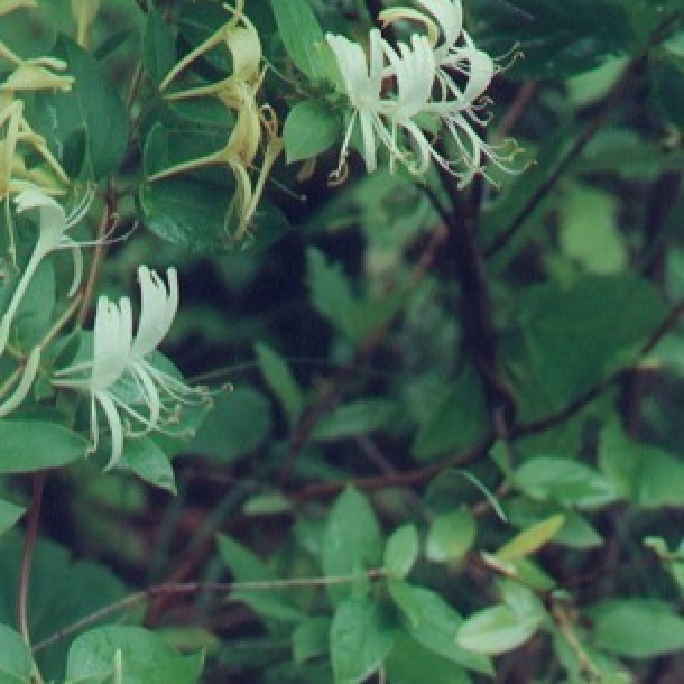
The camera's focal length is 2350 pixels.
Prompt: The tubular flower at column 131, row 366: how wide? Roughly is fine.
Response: Approximately 0.03 m

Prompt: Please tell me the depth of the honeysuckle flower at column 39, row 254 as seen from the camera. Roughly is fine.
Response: Approximately 0.43 m

